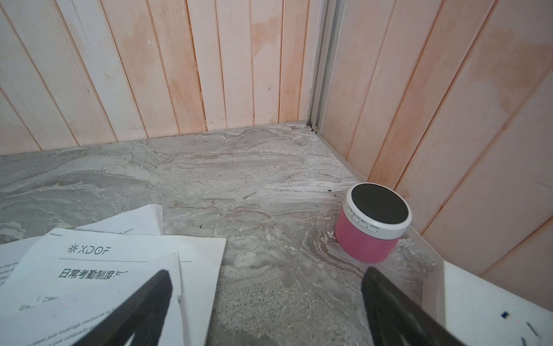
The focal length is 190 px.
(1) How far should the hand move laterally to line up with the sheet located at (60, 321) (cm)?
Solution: Estimate: 18 cm left.
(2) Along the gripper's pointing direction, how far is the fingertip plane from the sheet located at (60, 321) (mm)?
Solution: Roughly 35 mm ahead of the tips.
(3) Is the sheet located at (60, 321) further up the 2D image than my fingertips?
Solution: No.
